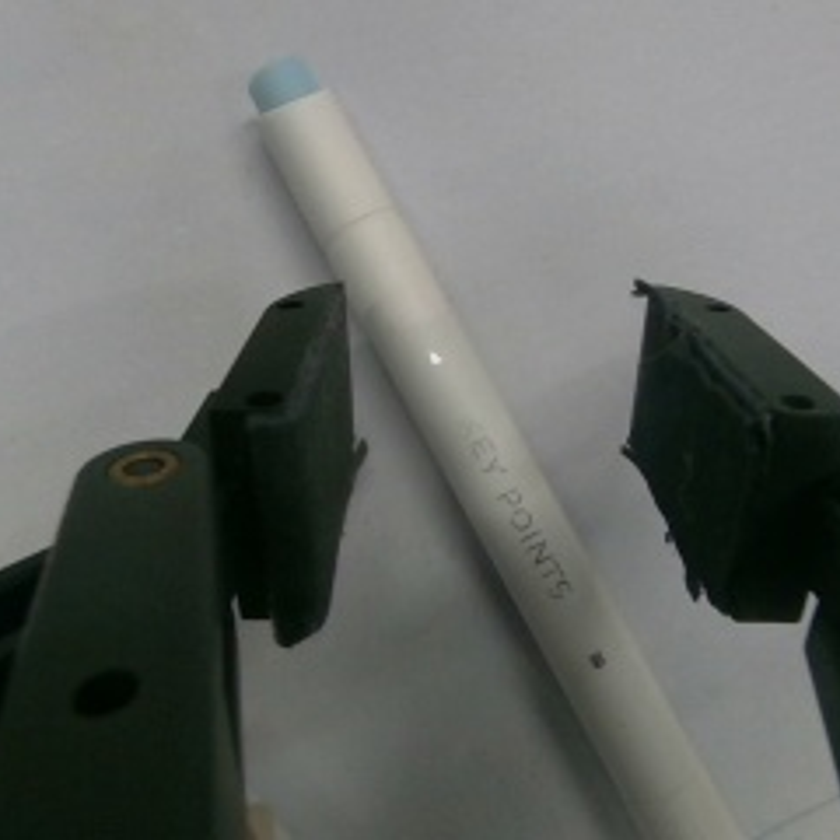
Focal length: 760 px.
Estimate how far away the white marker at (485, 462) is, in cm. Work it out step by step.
Actual size ≈ 1.2 cm
Opposite edges: (450, 482), (524, 442)
Size in pixels = √((524 − 450)² + (482 − 442)²) = 84 px
Distance = focal length × actual size ÷ size in pixels = 760 × 1.2 ÷ 84 = 10.9 cm
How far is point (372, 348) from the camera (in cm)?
11.7
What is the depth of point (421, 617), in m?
0.113
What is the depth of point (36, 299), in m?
0.113
